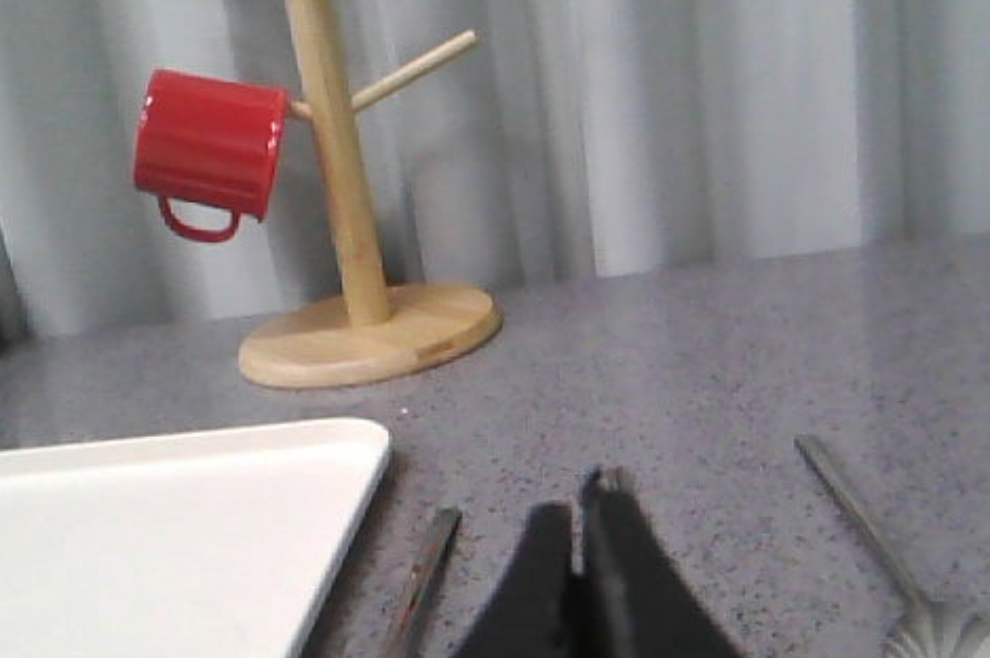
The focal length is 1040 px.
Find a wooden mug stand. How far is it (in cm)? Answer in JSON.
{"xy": [372, 334], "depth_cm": 57.7}
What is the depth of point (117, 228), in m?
0.71
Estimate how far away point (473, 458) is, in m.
0.43
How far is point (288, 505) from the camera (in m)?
0.41
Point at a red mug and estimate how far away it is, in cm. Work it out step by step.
Pixel: (207, 133)
Edge pixels: (136, 144), (274, 172)
Span in pixels = sqrt((274 - 136)^2 + (172 - 144)^2) = 141 px
Physical span ≈ 6.7 cm
Depth = focal length * physical span / span in pixels = 1040 * 6.7 / 141 = 49.4 cm
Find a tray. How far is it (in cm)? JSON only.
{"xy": [110, 600], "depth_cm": 35.8}
